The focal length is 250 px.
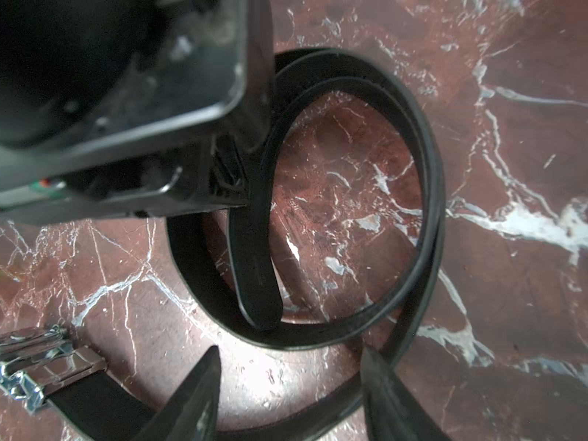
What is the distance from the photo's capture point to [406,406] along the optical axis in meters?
0.067

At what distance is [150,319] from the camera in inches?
7.06

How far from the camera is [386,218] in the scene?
0.149 metres

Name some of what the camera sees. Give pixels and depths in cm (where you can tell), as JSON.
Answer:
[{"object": "coil", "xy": [427, 199]}, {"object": "buckle", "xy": [29, 363], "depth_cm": 16.3}]

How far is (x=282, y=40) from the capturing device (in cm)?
19.2

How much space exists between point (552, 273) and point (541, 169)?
0.050m

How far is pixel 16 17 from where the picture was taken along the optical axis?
0.119ft

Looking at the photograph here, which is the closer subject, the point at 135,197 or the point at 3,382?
the point at 135,197

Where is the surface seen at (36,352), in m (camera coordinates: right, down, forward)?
(-0.182, 0.086, 0.171)

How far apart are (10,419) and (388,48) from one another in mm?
394

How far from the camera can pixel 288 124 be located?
0.572ft

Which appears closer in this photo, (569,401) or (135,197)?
(135,197)

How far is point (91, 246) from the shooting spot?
20.8cm

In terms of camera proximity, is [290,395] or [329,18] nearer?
[290,395]

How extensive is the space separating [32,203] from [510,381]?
19.8 centimetres

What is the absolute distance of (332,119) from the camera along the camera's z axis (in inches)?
6.64

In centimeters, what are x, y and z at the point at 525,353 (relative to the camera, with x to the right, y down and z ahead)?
(11.0, 5.9, 12.1)

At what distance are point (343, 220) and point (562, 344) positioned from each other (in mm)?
114
